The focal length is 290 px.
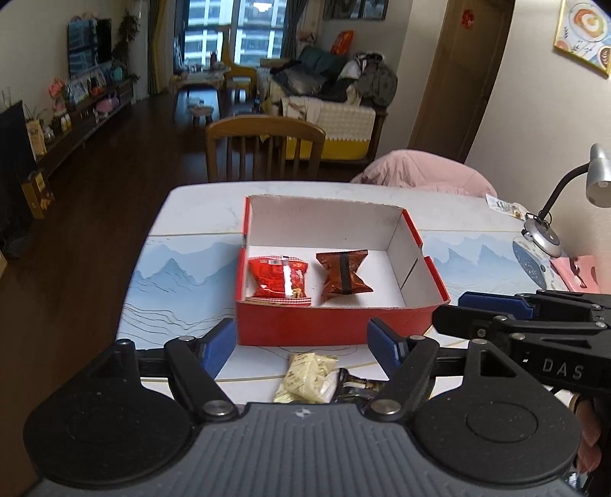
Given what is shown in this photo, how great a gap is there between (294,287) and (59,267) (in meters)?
1.621

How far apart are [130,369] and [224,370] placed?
304 mm

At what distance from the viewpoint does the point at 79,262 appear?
1291mm

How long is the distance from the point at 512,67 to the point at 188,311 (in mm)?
1513

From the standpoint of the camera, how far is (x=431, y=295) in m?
0.388

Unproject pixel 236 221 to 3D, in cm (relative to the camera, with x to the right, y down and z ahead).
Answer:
(-13.0, -6.8, 56.6)

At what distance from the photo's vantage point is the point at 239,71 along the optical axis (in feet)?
12.206

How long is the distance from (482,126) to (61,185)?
119.29 inches

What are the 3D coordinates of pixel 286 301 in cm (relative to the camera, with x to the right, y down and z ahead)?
(-2.2, 6.7, 41.2)

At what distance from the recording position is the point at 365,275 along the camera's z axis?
504mm

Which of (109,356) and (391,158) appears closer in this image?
(109,356)

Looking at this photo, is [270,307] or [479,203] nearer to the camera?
[270,307]

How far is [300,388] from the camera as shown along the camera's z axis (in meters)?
0.304

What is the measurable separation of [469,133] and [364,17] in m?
1.555

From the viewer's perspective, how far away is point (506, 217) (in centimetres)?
77.7

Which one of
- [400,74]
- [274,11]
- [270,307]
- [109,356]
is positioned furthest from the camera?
[274,11]

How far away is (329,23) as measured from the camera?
2919mm

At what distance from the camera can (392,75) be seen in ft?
5.872

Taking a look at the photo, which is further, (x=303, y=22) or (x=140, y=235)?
(x=303, y=22)

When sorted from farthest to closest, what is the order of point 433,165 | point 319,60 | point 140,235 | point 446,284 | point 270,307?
point 319,60
point 140,235
point 433,165
point 446,284
point 270,307

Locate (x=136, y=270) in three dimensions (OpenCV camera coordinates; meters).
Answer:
(-0.286, 0.027, 0.440)

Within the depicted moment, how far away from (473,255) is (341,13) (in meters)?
3.461

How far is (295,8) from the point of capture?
3.201 meters
